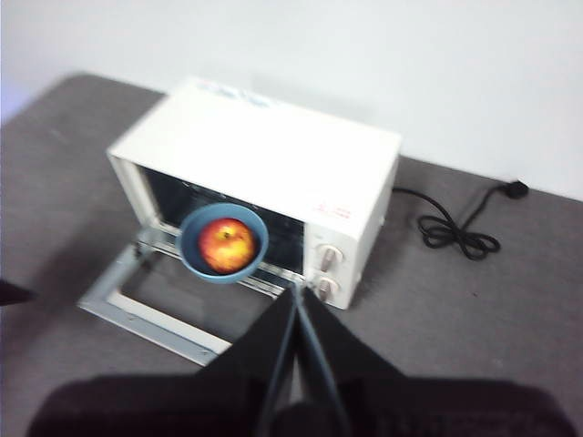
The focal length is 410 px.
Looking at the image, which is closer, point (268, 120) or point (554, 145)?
point (268, 120)

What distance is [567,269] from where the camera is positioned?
0.69 meters

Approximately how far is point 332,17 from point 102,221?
0.54 metres

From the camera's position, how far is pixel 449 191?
80.7cm

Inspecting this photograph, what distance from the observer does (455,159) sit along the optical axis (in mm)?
832

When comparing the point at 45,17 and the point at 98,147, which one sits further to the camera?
the point at 45,17

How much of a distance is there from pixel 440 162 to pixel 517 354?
40.5 centimetres

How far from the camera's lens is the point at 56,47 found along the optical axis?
101.1 cm

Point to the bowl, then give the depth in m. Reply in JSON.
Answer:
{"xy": [192, 248], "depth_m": 0.564}

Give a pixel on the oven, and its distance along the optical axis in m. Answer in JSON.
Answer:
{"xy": [272, 155], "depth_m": 0.557}

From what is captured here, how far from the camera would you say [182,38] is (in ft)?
2.81

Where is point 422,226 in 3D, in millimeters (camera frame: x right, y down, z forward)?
(217, 16, 723)

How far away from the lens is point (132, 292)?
2.134 feet

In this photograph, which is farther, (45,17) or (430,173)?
(45,17)

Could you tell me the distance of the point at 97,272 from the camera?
0.67 m

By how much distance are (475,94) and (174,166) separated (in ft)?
1.71

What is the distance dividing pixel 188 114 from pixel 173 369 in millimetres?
368

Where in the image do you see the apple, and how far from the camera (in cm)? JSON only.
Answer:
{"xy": [227, 244], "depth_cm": 54.3}

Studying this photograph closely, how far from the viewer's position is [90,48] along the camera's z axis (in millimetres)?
973

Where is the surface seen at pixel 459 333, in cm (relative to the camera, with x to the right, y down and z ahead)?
(23.9, 17.4, 61.4)
